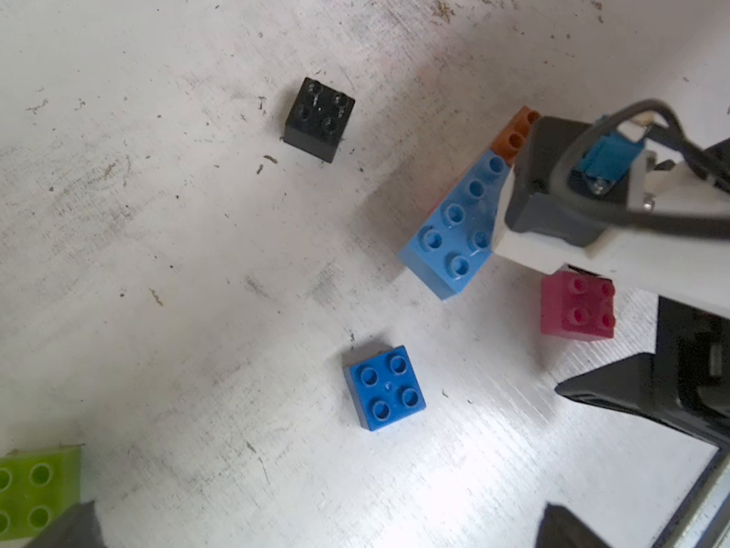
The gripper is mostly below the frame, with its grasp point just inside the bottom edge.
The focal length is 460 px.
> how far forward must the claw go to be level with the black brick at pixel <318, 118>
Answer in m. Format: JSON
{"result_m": 0.200}
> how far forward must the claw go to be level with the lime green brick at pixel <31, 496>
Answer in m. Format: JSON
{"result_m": 0.072}
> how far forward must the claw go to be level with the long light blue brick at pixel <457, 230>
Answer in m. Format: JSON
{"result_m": 0.131}
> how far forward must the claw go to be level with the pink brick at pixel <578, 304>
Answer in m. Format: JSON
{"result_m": 0.152}
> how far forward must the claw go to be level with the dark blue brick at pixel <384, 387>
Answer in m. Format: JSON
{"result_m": 0.116}
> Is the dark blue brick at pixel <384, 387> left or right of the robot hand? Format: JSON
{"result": "right"}
